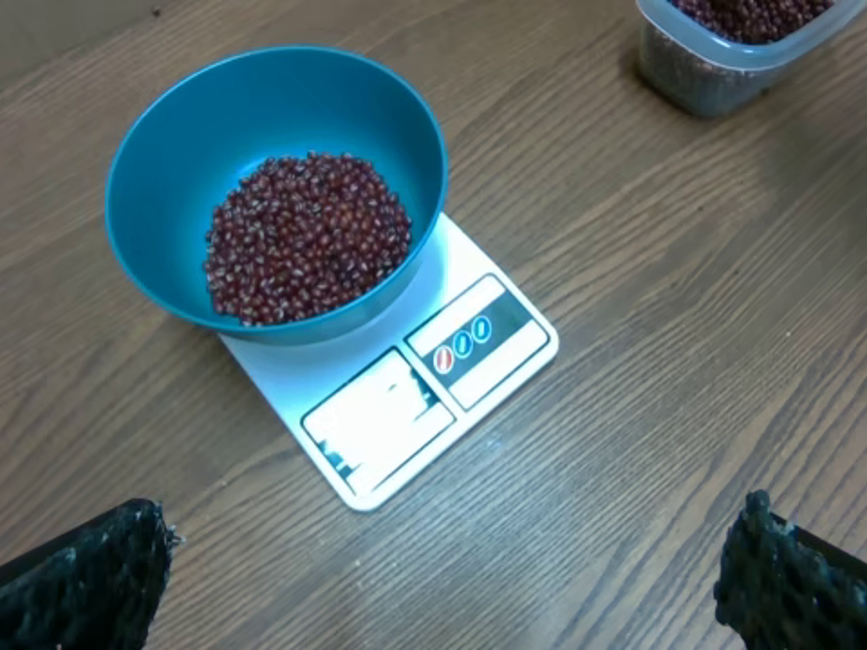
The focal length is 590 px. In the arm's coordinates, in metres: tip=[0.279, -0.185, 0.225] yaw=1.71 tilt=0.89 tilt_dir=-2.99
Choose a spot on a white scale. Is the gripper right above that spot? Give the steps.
White scale: pixel (376, 394)
Where the gripper would land: (456, 577)
Offset right in the picture ≈ -0.046 m
Offset up in the picture ≈ 0.093 m
Picture right, in the arm's axes = (cos(yaw), sin(yaw)) = (cos(1.71), sin(1.71)) = (-0.139, 0.990)
Picture up, in the arm's axes = (-sin(yaw), cos(yaw)) = (-0.990, -0.139)
Move = offset right * picture right + offset up * picture up = -0.046 * (-0.139, 0.990) + 0.093 * (-0.990, -0.139) = (-0.086, -0.058) m
Goal = tip + move = (0.279, -0.185) + (-0.086, -0.058) = (0.193, -0.243) m
Distance to move = sqrt((-0.086)^2 + (-0.058)^2) = 0.104 m
Lined up (within 0.02 m)? 0.104 >= 0.02, so no
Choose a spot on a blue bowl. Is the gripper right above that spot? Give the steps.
Blue bowl: pixel (297, 100)
Where the gripper would land: (456, 577)
Offset right in the picture ≈ -0.094 m
Offset up in the picture ≈ 0.252 m
Picture right, in the arm's axes = (cos(yaw), sin(yaw)) = (cos(1.71), sin(1.71)) = (-0.139, 0.990)
Picture up, in the arm's axes = (-sin(yaw), cos(yaw)) = (-0.990, -0.139)
Move = offset right * picture right + offset up * picture up = -0.094 * (-0.139, 0.990) + 0.252 * (-0.990, -0.139) = (-0.236, -0.128) m
Goal = tip + move = (0.279, -0.185) + (-0.236, -0.128) = (0.043, -0.313) m
Distance to move = sqrt((-0.236)^2 + (-0.128)^2) = 0.268 m
Lined up (within 0.02 m)? 0.268 >= 0.02, so no
